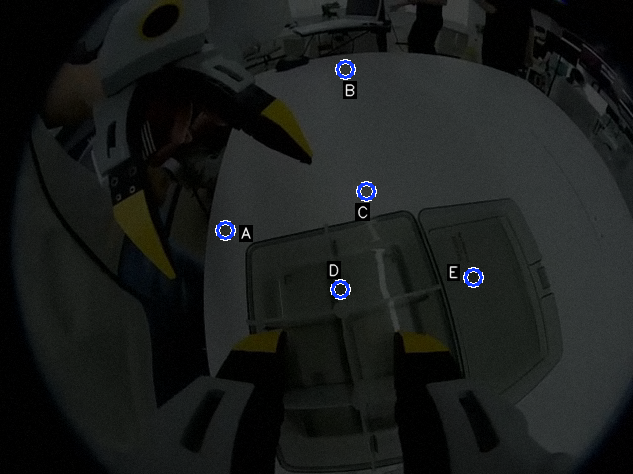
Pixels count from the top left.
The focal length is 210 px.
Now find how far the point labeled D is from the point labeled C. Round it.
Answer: 10 centimetres
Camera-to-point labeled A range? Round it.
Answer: 20 centimetres
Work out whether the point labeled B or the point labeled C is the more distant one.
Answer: the point labeled B
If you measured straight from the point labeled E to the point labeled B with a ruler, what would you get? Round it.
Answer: 51 centimetres
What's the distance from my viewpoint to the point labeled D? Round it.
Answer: 15 centimetres
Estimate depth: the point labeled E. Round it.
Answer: 13 centimetres
